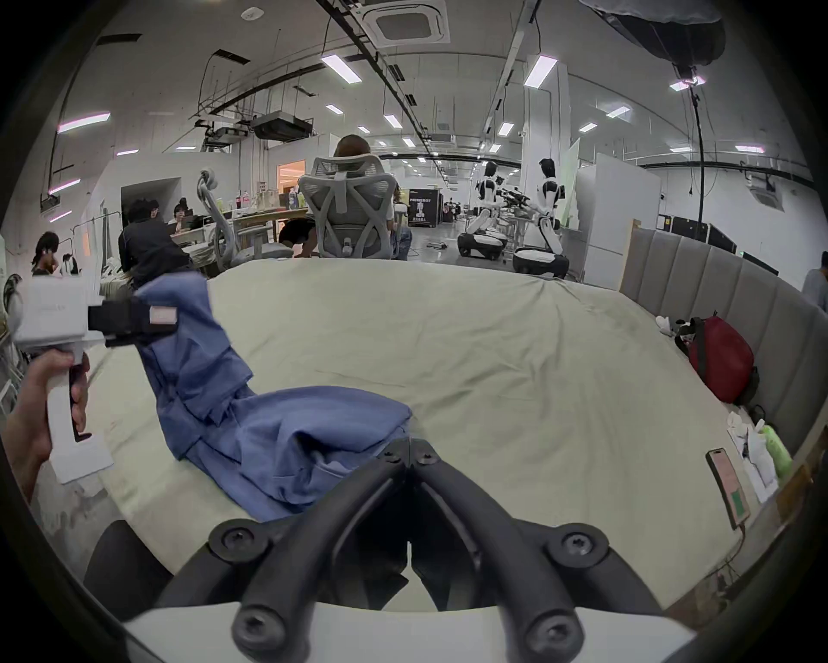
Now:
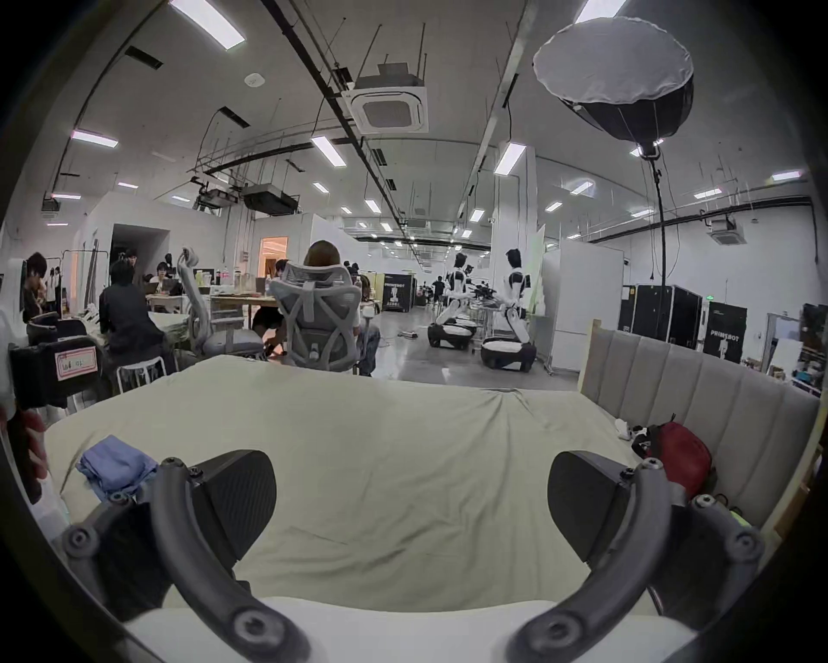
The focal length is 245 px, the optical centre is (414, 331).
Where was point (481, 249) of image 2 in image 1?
[510, 166]
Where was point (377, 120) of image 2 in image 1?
[393, 33]
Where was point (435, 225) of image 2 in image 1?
[460, 140]
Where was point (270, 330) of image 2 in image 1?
[297, 245]
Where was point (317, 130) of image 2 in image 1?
[326, 51]
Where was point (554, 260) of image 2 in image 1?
[589, 174]
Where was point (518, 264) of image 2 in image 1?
[551, 174]
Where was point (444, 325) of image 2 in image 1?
[474, 235]
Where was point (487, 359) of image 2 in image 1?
[520, 268]
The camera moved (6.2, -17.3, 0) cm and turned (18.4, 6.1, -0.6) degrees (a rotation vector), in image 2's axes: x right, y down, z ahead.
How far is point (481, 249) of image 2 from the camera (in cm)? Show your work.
In image 1: (510, 166)
Lens distortion: too large to triangulate
Depth by eye ≈ 705.9 cm
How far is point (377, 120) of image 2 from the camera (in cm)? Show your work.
In image 1: (393, 33)
Lens distortion: too large to triangulate
Depth by eye ≈ 248.7 cm
